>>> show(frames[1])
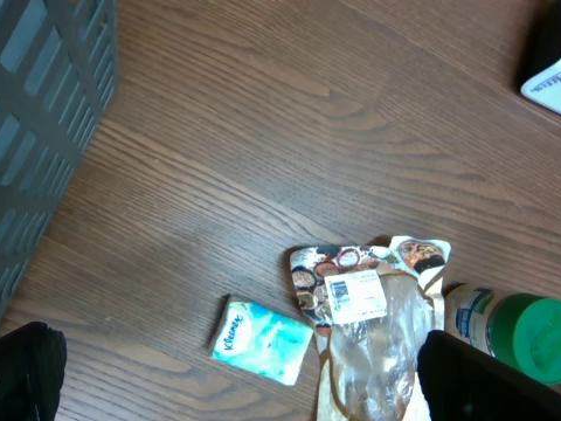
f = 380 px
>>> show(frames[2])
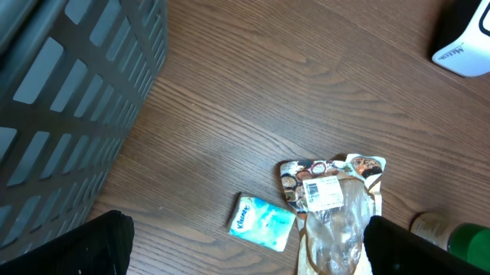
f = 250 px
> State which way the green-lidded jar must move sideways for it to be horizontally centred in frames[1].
left
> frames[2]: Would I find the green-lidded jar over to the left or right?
right
